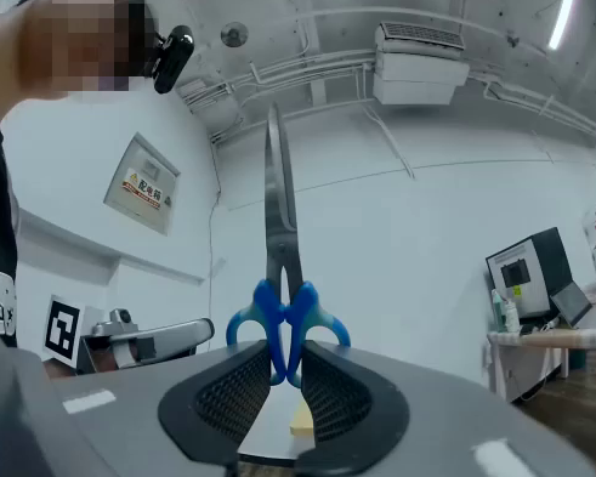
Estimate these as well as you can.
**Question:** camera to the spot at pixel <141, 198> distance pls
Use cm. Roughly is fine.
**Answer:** Looks like 87 centimeters.

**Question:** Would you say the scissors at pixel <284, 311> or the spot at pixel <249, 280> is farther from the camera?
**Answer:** My answer is the spot at pixel <249, 280>.

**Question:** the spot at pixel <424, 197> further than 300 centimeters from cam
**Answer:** No.

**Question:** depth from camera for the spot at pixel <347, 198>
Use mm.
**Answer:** 1443 millimeters or so.

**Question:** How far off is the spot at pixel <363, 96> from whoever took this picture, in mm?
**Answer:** 1678 millimeters.

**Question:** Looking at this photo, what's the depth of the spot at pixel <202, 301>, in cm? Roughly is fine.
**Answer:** The depth is 120 centimeters.

